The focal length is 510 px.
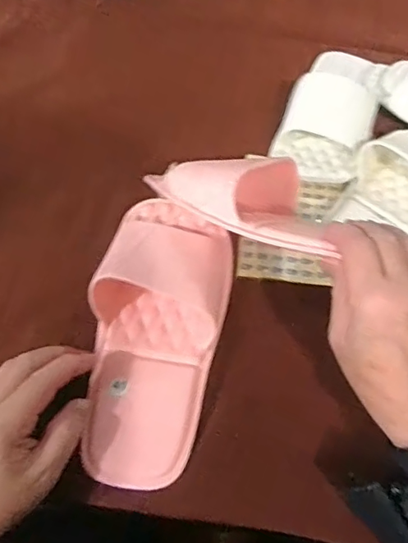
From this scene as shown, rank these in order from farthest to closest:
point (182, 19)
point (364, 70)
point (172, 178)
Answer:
point (182, 19), point (364, 70), point (172, 178)

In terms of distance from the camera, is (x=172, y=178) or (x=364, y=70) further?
(x=364, y=70)

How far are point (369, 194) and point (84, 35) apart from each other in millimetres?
424

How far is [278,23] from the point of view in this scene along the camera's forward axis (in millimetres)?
718

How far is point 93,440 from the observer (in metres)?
0.361

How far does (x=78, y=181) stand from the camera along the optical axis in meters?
0.514

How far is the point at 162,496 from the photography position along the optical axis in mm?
356

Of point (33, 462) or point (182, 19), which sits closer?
point (33, 462)

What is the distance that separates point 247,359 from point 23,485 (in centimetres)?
18.5

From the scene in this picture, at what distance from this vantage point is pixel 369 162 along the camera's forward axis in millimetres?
541

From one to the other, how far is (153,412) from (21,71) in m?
0.462

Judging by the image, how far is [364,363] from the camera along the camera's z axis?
29.1 cm

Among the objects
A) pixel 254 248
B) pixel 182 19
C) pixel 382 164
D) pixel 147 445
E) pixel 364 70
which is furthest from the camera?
pixel 182 19

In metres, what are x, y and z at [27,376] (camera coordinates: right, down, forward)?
(-0.118, 0.071, 0.344)

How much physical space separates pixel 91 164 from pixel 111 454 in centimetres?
29.7

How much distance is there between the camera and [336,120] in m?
0.558

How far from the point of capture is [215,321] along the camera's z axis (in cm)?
39.8

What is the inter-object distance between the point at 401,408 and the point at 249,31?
583mm

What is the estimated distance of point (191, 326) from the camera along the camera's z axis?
15.81 inches

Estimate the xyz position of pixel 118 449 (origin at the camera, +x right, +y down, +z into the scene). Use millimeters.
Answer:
(-60, 127, 358)

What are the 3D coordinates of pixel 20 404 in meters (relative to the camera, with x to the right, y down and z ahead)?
(-0.118, 0.086, 0.329)

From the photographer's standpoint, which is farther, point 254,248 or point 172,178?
point 254,248

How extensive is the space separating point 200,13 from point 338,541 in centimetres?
66.6
